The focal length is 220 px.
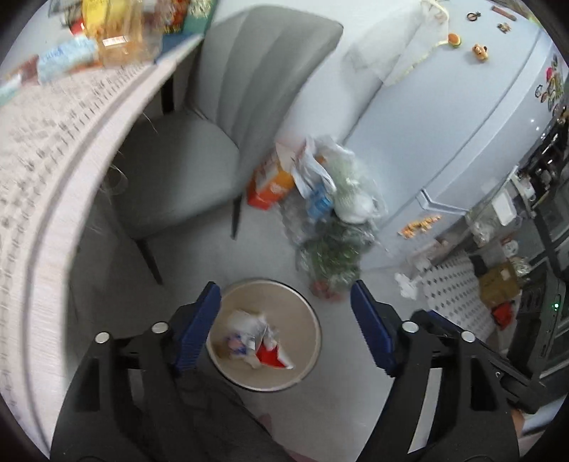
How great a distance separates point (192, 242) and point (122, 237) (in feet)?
1.109

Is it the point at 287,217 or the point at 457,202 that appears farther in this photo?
the point at 287,217

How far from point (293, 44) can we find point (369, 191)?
1.875 feet

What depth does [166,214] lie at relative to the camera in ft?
1.446

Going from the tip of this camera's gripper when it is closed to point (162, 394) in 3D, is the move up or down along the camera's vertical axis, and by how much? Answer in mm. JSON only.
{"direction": "down", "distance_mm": 17}

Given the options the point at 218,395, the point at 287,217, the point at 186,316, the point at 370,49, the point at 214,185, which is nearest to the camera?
the point at 186,316

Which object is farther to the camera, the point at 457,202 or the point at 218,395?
the point at 457,202

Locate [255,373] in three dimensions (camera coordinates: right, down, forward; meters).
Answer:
(-0.074, 0.379, 0.474)

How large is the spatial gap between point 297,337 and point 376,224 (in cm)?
53.3

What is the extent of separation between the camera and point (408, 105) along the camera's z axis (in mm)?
627

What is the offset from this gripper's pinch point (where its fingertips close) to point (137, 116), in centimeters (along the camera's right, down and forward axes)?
(-15.0, -14.8, 3.5)

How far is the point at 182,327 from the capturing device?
7.7cm

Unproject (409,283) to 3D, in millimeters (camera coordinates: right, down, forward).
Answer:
(779, 345, 1170)

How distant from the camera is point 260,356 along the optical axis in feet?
1.827

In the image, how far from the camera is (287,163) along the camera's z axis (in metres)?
0.942

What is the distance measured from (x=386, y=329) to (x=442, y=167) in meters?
0.701

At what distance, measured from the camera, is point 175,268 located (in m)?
0.795

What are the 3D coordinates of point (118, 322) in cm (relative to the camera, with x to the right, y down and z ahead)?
(-63.1, 36.0, 59.5)

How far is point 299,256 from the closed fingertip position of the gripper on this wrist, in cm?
84.6

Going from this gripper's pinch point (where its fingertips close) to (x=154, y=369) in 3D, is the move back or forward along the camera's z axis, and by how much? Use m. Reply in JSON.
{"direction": "back", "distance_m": 0.078}

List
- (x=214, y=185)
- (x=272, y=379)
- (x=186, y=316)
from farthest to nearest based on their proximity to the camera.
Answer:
1. (x=214, y=185)
2. (x=272, y=379)
3. (x=186, y=316)

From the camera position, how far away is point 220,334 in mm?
562

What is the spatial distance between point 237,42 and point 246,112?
0.840 ft

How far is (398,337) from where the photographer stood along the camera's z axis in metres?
0.072

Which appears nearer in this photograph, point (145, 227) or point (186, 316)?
point (186, 316)

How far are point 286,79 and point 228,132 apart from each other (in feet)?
1.114

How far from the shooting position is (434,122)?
538mm
